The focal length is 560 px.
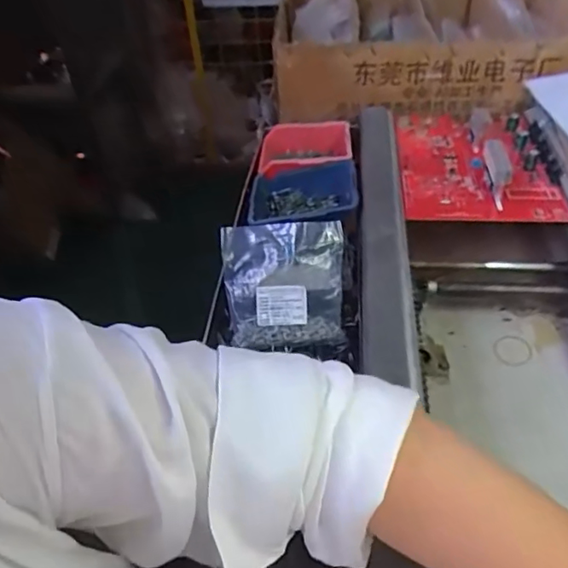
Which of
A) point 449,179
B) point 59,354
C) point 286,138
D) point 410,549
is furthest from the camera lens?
point 286,138

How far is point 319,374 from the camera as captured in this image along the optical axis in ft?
0.998

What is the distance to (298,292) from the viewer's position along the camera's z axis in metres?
0.574

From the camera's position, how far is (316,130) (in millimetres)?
911

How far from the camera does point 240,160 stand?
2727 mm

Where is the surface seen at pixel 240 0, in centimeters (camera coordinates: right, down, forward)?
(-19.0, -125.2, 248.4)

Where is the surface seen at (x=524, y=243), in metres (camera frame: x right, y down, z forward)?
(0.305, -0.051, 0.714)

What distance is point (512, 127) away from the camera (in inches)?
34.24

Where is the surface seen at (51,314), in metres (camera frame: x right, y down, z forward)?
(-0.106, 0.014, 0.257)

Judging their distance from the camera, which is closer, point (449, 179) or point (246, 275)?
point (246, 275)

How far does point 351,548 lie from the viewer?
0.304 meters

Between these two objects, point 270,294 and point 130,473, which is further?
point 270,294

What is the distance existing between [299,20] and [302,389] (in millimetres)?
1102

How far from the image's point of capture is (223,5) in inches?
100.61

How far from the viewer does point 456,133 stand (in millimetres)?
896

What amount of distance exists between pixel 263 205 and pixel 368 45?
342 millimetres

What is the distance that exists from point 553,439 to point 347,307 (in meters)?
0.254

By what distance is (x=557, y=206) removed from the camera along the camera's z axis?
70.9 cm

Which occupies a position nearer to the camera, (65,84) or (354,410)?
(354,410)

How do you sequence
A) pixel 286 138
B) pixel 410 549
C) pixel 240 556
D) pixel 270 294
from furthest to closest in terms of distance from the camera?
pixel 286 138, pixel 270 294, pixel 410 549, pixel 240 556

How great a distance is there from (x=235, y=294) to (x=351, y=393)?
0.998 feet

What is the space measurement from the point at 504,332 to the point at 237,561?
1.715 ft

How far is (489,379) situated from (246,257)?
1.032 ft
